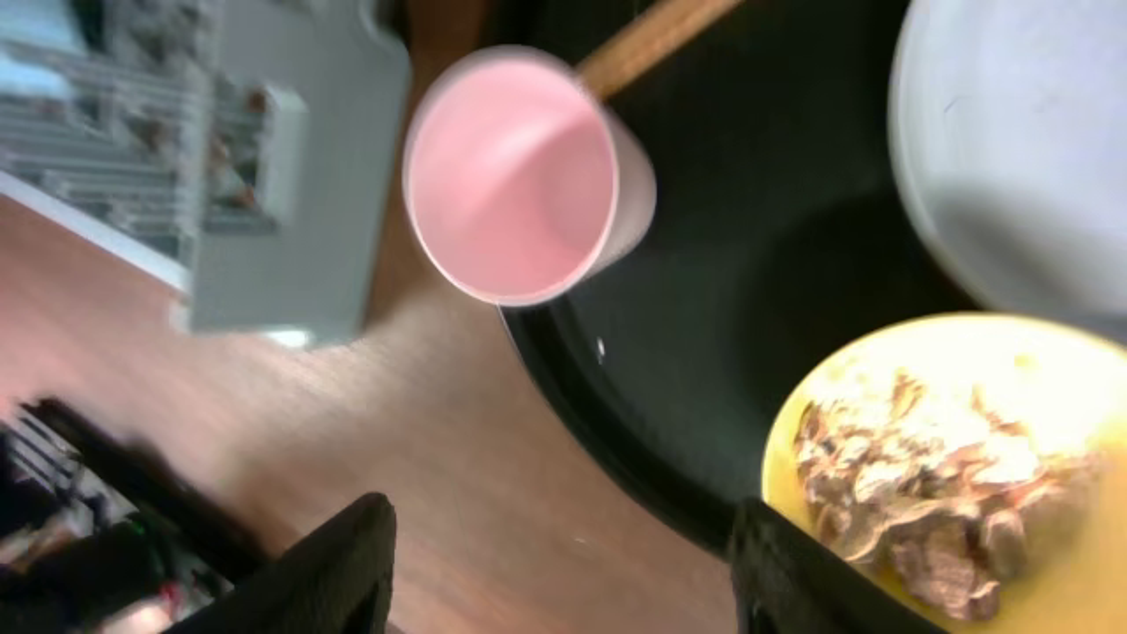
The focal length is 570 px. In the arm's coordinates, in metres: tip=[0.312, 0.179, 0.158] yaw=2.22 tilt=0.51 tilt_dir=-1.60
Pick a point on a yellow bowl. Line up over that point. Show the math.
Yellow bowl: at (1066, 599)
Spot straight below the gripper: (715, 356)
Offset right in the image ≈ 0.117 m
Offset up in the image ≈ -0.064 m
Image right, in the arm's axes = (cos(yaw), sin(yaw)) = (cos(2.22), sin(2.22)) = (-0.605, 0.797)
Image up, in the arm's axes = (-sin(yaw), cos(yaw)) = (-0.797, -0.605)
Move = offset right × image right + offset up × image up = 0.117 × (-0.605, 0.797) + (-0.064) × (-0.797, -0.605) = (-0.020, 0.132) m
Target = tip + move = (0.312, 0.179) + (-0.020, 0.132) = (0.292, 0.311) m
Length of the move = √((-0.020)² + 0.132²) = 0.134 m
Lined up before the move (within 0.02 m)? 0.134 ≥ 0.02, so no
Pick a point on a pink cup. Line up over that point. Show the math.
Pink cup: at (530, 187)
Spot straight below the gripper: (715, 356)
Offset right in the image ≈ -0.067 m
Offset up in the image ≈ 0.071 m
Image right, in the arm's axes = (cos(yaw), sin(yaw)) = (cos(2.22), sin(2.22)) = (-0.605, 0.797)
Image up, in the arm's axes = (-sin(yaw), cos(yaw)) = (-0.797, -0.605)
Move = offset right × image right + offset up × image up = -0.067 × (-0.605, 0.797) + 0.071 × (-0.797, -0.605) = (-0.016, -0.096) m
Target = tip + move = (0.312, 0.179) + (-0.016, -0.096) = (0.296, 0.083) m
Length of the move = √((-0.016)² + (-0.096)²) = 0.097 m
Lined up before the move (within 0.02 m)? 0.097 ≥ 0.02, so no
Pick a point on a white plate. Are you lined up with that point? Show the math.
White plate: at (1008, 113)
Spot straight below the gripper: (715, 356)
Offset right in the image ≈ 0.095 m
Offset up in the image ≈ 0.094 m
Image right, in the arm's axes = (cos(yaw), sin(yaw)) = (cos(2.22), sin(2.22)) = (-0.605, 0.797)
Image up, in the arm's axes = (-sin(yaw), cos(yaw)) = (-0.797, -0.605)
Move = offset right × image right + offset up × image up = 0.095 × (-0.605, 0.797) + 0.094 × (-0.797, -0.605) = (-0.132, 0.019) m
Target = tip + move = (0.312, 0.179) + (-0.132, 0.019) = (0.180, 0.198) m
Length of the move = √((-0.132)² + 0.019²) = 0.133 m
Lined up (within 0.02 m)? 0.133 ≥ 0.02, so no
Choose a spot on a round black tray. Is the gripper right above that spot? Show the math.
Round black tray: at (780, 265)
Spot straight below the gripper: (715, 356)
Offset right in the image ≈ 0.024 m
Offset up in the image ≈ 0.040 m
Image right, in the arm's axes = (cos(yaw), sin(yaw)) = (cos(2.22), sin(2.22)) = (-0.605, 0.797)
Image up, in the arm's axes = (-sin(yaw), cos(yaw)) = (-0.797, -0.605)
Move = offset right × image right + offset up × image up = 0.024 × (-0.605, 0.797) + 0.040 × (-0.797, -0.605) = (-0.046, -0.005) m
Target = tip + move = (0.312, 0.179) + (-0.046, -0.005) = (0.266, 0.174) m
Length of the move = √((-0.046)² + (-0.005)²) = 0.046 m
Lined up (within 0.02 m)? 0.046 ≥ 0.02, so no
